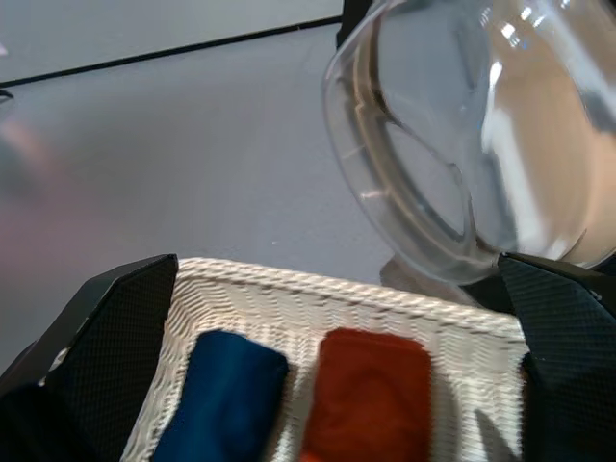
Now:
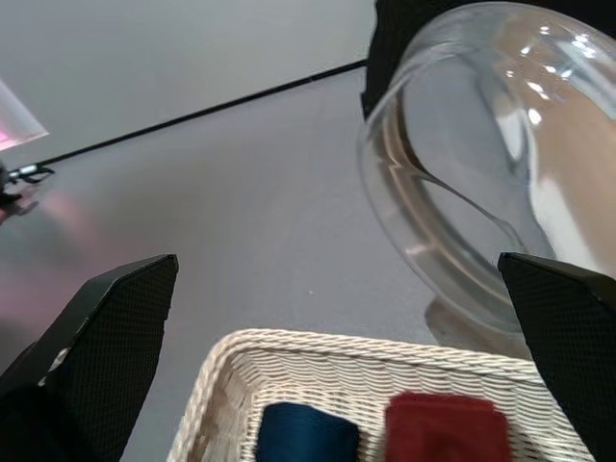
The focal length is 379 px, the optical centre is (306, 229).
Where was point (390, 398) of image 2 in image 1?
[327, 334]
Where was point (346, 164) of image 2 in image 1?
[323, 118]
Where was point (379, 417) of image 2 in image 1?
[315, 350]
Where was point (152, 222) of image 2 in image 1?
[117, 160]
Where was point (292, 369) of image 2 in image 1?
[236, 300]
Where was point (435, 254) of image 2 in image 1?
[388, 200]
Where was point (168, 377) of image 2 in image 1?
hidden
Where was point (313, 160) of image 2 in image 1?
[290, 111]
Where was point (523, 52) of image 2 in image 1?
out of view
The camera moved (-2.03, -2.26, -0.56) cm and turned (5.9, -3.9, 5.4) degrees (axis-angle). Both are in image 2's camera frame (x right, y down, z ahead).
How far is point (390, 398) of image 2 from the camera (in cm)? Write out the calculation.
Match in image 1: (327, 334)
Lens distortion: small
Corrected for the turn = (327, 334) rotated by (-5.9, 3.9, -5.4) degrees = (366, 374)
Disparity in x = 366 − 390 = -24 px
Pixels from centre = 366 − 306 = 60 px
Depth = (focal length × move right − pixels from centre × move ahead) ÷ disparity = (379 × (-2.03) − 60 × (-0.56)) ÷ (-24) = (-769.37 − (-33.6)) ÷ (-24) = -735.77 ÷ (-24) = 30.7 cm
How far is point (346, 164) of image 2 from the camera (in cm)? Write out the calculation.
Match in image 1: (323, 118)
Lens distortion: small
Corrected for the turn = (323, 118) rotated by (-5.9, 3.9, -5.4) degrees = (340, 157)
Disparity in y = 157 − 164 = -7 px, too small to triangulate
Estimated depth ≈ 119.6 cm
